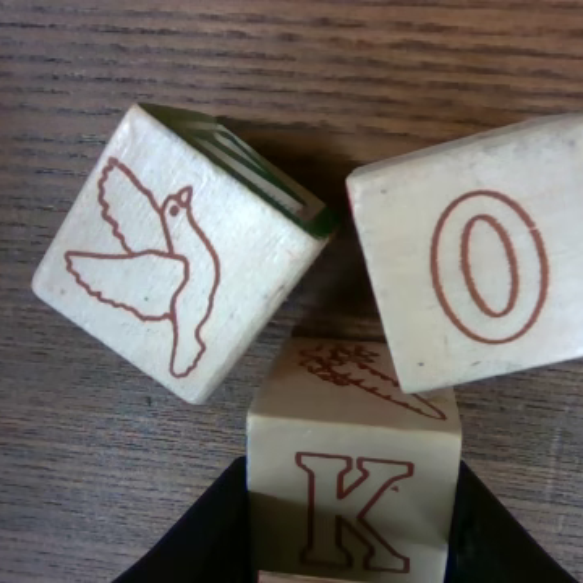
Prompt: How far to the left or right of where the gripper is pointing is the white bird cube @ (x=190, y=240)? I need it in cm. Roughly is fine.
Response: 2 to the left

